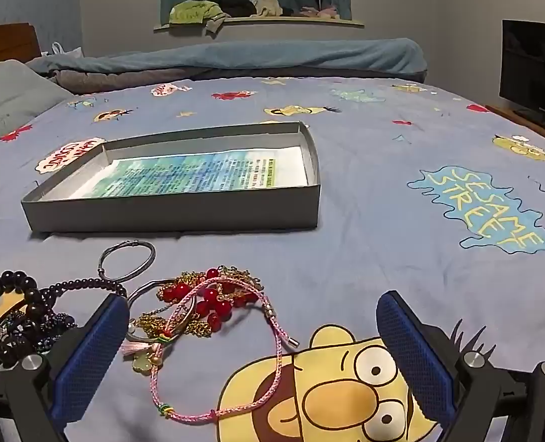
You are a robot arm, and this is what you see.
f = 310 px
| estimated depth of the spot at (459, 196) (m) | 0.28 |
| the spot at (242, 316) depth (from camera) (m) | 0.17 |
| the spot at (383, 284) distance from lens (m) | 0.19 |
| the spot at (349, 62) distance from viewpoint (m) | 1.10 |
| camera-to-spot at (413, 228) distance (m) | 0.24 |
| the spot at (322, 215) depth from viewpoint (m) | 0.26 |
